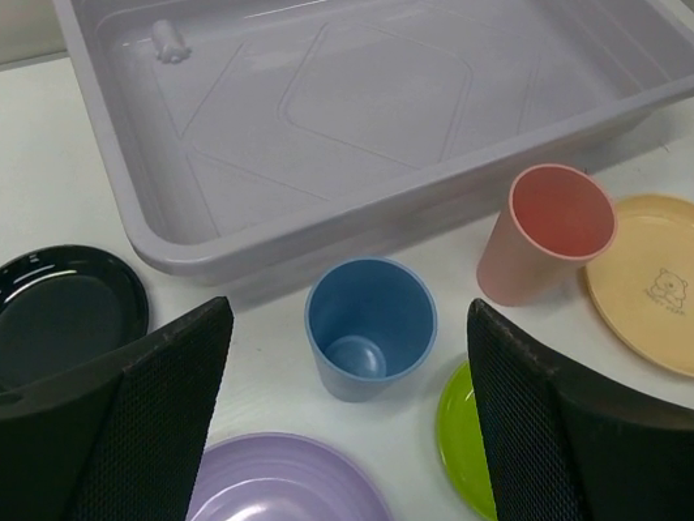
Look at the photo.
Let me know the depth of point [598, 294].
A. 49.7 centimetres
B. 116.6 centimetres
C. 76.1 centimetres
D. 178.5 centimetres
-> A. 49.7 centimetres
i need the depth for point [322, 13]
A. 64.6 centimetres
B. 141.2 centimetres
C. 95.5 centimetres
D. 43.7 centimetres
-> A. 64.6 centimetres
What's the z-distance of point [7, 33] from the camera?
A. 56.7 centimetres
B. 253.4 centimetres
C. 119.9 centimetres
-> A. 56.7 centimetres
Find the distance between point [298, 101] and the camera.
A. 57.6 centimetres
B. 98.8 centimetres
-> A. 57.6 centimetres
From where the camera stands, is point [435, 469] or point [29, 42] closer?
A. point [29, 42]
B. point [435, 469]
-> B. point [435, 469]
